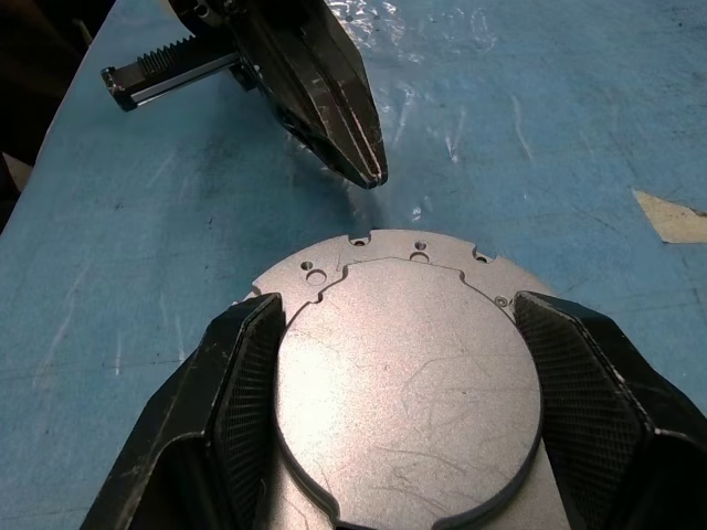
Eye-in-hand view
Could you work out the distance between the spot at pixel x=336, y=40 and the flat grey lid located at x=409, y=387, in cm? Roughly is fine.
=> 10 cm
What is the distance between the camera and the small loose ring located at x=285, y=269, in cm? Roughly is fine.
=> I can't see the small loose ring here.
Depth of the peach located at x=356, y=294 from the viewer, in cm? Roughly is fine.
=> I can't spot any peach.
